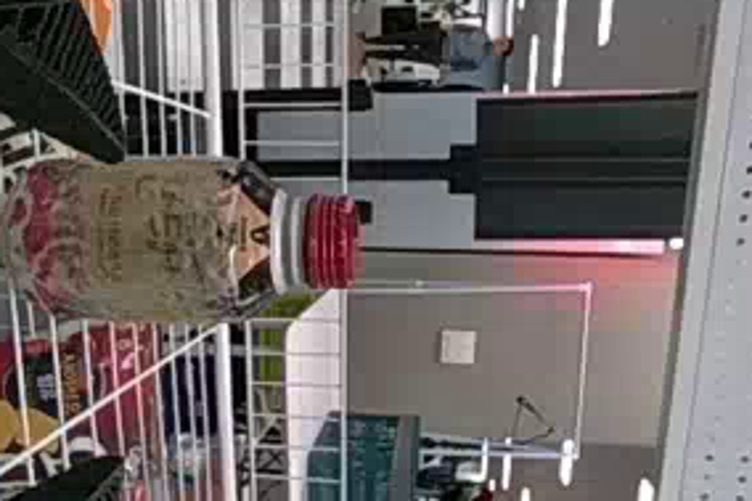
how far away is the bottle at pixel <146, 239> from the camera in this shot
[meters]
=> 0.21 m
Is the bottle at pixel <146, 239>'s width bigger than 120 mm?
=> No
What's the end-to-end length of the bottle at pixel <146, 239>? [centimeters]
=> 13 cm
